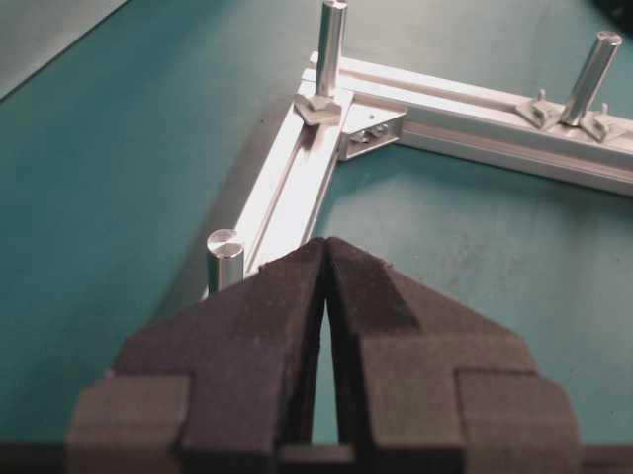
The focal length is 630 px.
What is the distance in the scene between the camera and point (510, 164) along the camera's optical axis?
357mm

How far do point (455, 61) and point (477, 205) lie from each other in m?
0.151

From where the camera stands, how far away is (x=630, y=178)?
34.6cm

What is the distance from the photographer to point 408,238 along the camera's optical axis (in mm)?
317

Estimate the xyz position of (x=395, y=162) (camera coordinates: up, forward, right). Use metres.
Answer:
(0.040, 0.355, 0.051)

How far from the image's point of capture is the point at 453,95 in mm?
363

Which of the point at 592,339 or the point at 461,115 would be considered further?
the point at 461,115

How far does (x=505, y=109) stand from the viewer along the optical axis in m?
0.358

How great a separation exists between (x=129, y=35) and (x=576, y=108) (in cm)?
28.9

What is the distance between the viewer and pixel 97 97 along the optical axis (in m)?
0.378

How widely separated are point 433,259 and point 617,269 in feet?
0.309

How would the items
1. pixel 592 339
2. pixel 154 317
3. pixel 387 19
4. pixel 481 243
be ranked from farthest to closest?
pixel 387 19 > pixel 481 243 > pixel 154 317 > pixel 592 339

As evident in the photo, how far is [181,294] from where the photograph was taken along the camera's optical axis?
5.37 inches

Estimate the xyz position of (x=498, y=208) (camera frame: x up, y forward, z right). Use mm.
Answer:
(13, 337, 104)

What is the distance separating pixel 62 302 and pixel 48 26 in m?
0.358

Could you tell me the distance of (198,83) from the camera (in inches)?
15.48

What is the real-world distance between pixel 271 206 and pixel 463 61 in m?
0.229

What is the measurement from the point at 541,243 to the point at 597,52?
0.100 meters

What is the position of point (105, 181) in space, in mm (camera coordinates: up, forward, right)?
(27, 328, -104)

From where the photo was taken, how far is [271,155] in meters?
0.312

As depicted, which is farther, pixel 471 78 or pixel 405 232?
pixel 471 78

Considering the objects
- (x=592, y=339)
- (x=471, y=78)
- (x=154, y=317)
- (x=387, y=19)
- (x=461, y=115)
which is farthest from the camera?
(x=387, y=19)

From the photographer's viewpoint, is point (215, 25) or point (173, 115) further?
point (215, 25)
